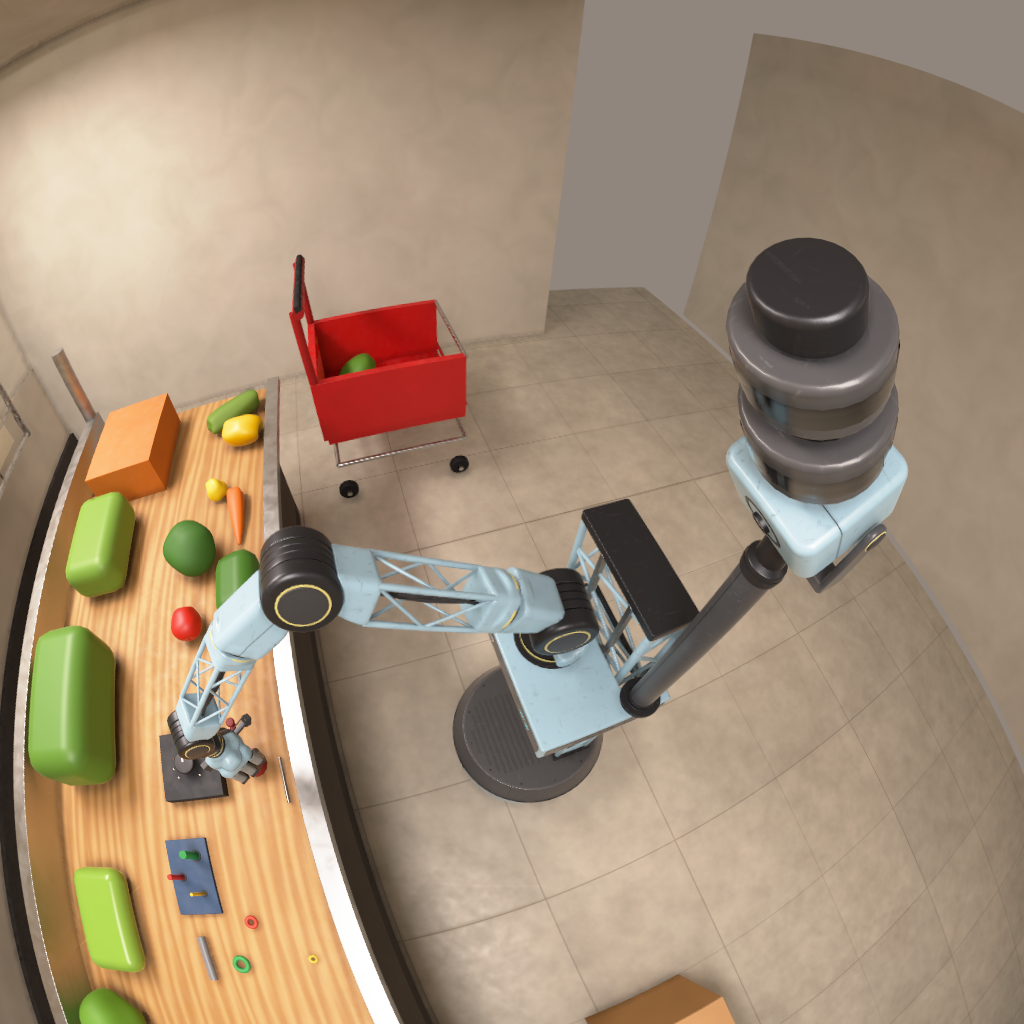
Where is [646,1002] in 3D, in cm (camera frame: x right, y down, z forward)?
(52.9, 193.1, 109.5)

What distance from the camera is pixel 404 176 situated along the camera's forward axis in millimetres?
2616

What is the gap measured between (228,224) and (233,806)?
3.273m

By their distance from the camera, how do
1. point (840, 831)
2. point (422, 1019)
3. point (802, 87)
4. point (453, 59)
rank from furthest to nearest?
point (802, 87) → point (453, 59) → point (840, 831) → point (422, 1019)

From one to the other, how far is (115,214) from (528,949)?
4.619 metres

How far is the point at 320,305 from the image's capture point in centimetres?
313.9

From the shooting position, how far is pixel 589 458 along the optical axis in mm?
3102

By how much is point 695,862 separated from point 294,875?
5.461ft

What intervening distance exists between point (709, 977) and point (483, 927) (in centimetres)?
104.4

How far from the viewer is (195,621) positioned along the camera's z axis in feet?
3.972

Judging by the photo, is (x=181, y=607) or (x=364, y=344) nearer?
(x=181, y=607)

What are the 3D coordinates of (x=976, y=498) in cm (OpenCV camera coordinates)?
(313.9, -9.1, 211.5)

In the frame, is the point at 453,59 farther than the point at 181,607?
Yes

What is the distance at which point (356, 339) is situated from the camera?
8.646 feet

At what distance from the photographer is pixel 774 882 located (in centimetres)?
148.8

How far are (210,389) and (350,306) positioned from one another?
4.427ft

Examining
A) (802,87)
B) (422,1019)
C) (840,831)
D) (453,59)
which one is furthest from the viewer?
(802,87)

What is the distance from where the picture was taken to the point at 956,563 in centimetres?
233.6

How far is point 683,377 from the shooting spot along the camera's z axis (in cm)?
385.6

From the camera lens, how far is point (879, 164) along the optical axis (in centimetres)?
198.3

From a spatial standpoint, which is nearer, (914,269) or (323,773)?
(323,773)

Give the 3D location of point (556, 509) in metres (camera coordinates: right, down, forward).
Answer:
(0.264, -0.015, 2.805)

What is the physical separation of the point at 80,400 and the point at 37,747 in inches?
62.91
